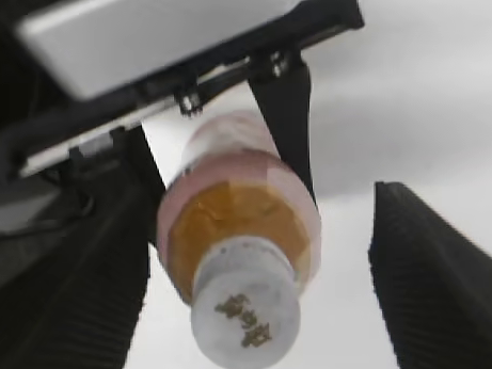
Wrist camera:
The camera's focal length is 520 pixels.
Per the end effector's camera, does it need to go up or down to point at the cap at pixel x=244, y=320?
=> down
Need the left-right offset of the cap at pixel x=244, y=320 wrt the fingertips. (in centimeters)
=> left: 0.5
